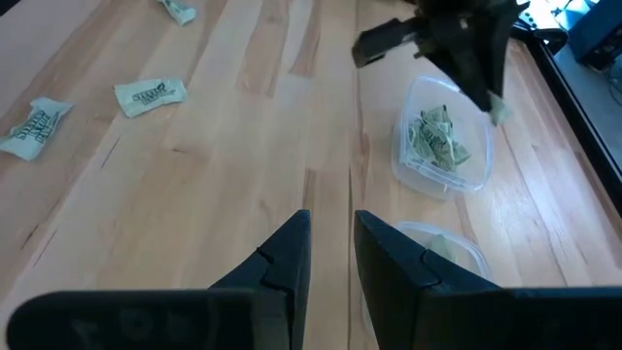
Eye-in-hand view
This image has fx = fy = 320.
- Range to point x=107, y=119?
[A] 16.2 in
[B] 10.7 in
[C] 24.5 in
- B
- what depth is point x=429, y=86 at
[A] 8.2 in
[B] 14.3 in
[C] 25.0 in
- B
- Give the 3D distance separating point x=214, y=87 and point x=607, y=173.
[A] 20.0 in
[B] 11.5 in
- A
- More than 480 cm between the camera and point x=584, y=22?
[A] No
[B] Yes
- A
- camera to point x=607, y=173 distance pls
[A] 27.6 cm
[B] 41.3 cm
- B
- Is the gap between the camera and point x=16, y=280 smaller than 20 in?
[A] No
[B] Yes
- B
